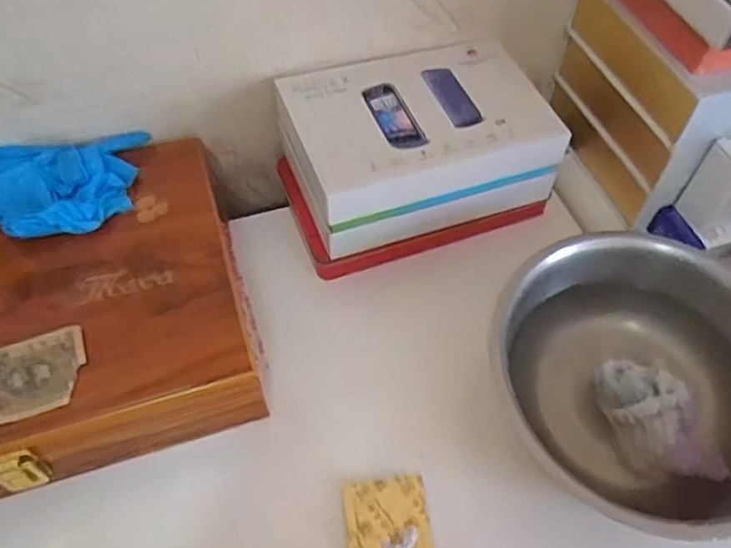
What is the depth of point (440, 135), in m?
0.457
